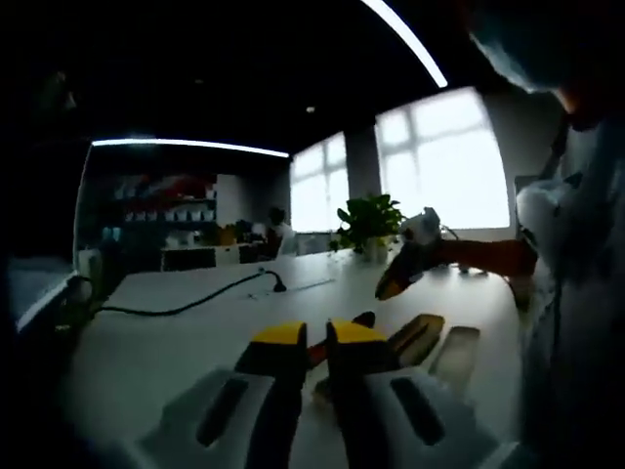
Q1. Guess how far the case at (x=455, y=354) is from the lens.
A1. 19.3 centimeters

Q2. What is the distance between the potted plant at (x=369, y=223) and the surface at (x=317, y=185), measured point to point?
A2. 294.7 centimeters

Q3. Guess how far the surface at (x=345, y=165) is from the lens.
A3. 331.7 centimeters

Q4. In this picture, how far from the camera is the surface at (x=317, y=185)?
A4. 386.7 centimeters

Q5. Tell me how far into the scene the potted plant at (x=369, y=223) sits, measured from the camera.
A5. 106.4 centimeters

Q6. I want to know how far the surface at (x=171, y=268) is from the case at (x=455, y=354).
A6. 431.0 centimeters

